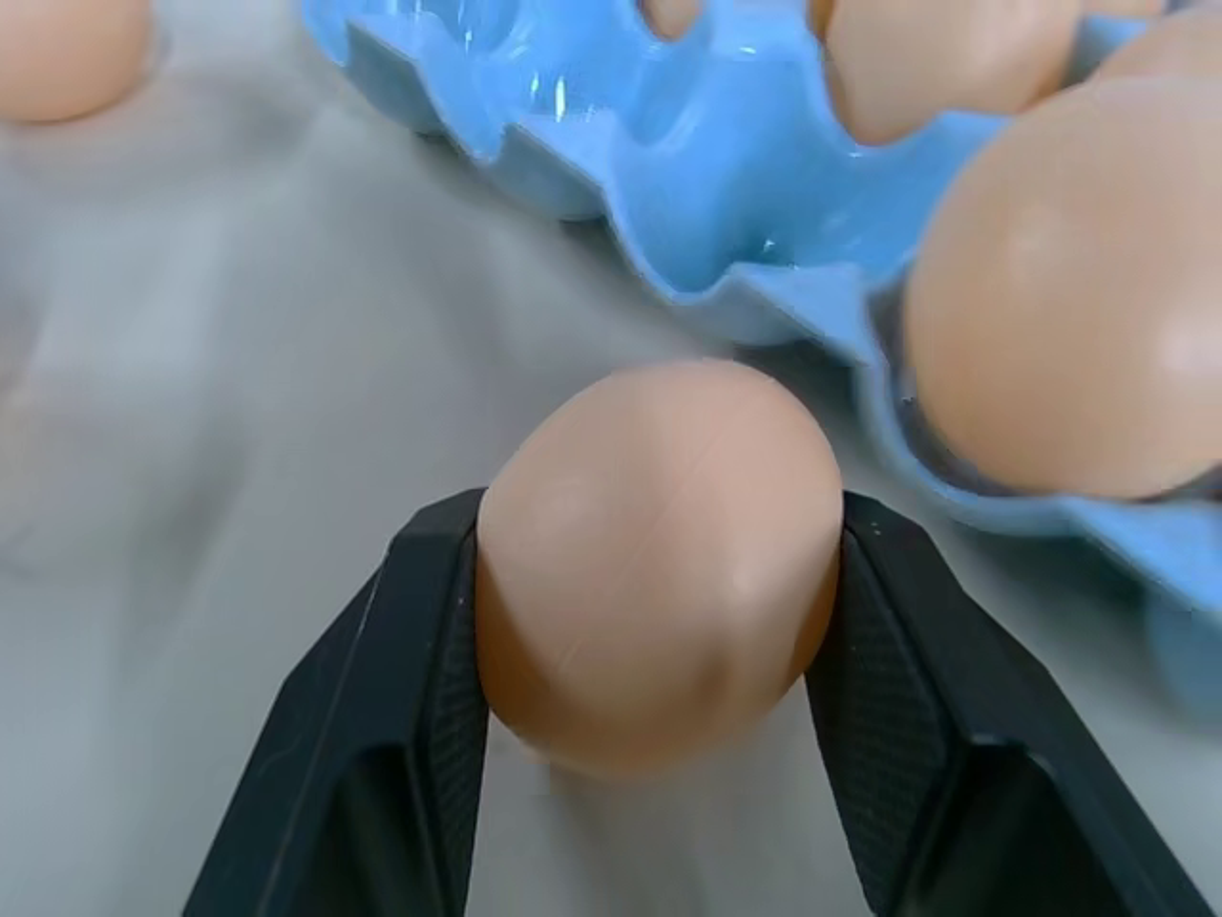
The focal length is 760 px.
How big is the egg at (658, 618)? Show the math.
Actual size ≈ 4.2 cm
Edge pixels: (658, 367), (658, 770)
Size in pixels = 770 - 367 = 403 px
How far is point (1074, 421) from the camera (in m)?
0.080
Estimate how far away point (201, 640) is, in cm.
10.6
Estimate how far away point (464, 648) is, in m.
0.072
